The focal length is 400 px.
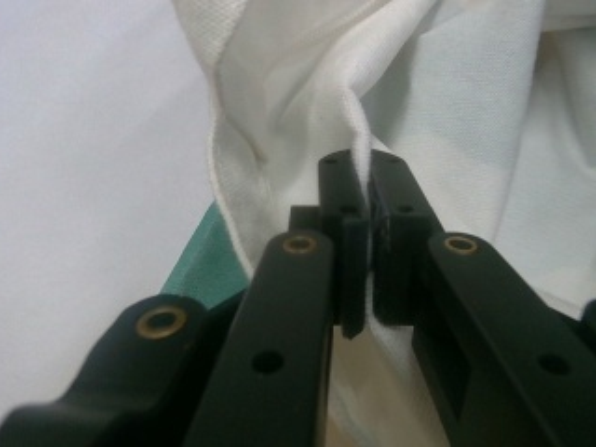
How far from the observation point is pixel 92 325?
0.15 meters

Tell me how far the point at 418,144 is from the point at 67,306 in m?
0.13

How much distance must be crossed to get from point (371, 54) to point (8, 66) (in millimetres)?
175

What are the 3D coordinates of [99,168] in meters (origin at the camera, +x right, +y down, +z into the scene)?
(-0.080, -0.022, 0.170)

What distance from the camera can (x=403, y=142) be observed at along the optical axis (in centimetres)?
12.7

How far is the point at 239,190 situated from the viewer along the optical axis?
0.320 ft

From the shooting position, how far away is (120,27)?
19.9cm

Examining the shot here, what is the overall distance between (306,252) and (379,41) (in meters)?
0.07

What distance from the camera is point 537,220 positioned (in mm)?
145

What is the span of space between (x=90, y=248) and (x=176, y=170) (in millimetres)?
44

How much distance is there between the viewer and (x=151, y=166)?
0.557ft

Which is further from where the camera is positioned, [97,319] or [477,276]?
[97,319]

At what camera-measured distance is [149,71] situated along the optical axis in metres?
0.19

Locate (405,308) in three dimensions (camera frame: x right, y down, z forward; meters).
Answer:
(0.022, 0.017, 0.081)

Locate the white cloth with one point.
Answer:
(457,84)

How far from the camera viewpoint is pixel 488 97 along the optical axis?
0.398 feet

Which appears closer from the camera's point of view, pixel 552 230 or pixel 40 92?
pixel 552 230

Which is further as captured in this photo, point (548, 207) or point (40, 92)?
point (40, 92)
